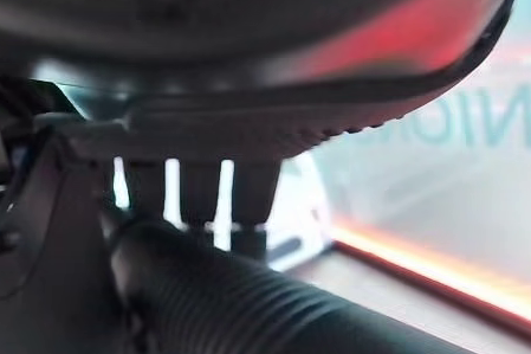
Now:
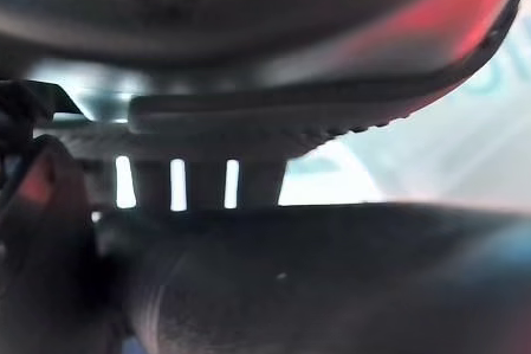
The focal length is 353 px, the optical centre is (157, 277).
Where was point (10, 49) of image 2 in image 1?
on the gripper
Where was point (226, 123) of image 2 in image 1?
on the gripper
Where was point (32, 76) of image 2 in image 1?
on the gripper
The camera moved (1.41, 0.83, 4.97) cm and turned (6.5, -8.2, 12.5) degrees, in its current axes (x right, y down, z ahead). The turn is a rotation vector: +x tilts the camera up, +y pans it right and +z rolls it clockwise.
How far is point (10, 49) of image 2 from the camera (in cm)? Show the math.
Match in image 1: it moves with the camera, so can't triangulate
Depth by eye ≈ 4.9 cm
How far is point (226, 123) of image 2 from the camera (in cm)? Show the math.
Match in image 1: it moves with the camera, so can't triangulate
Depth by eye ≈ 6.2 cm
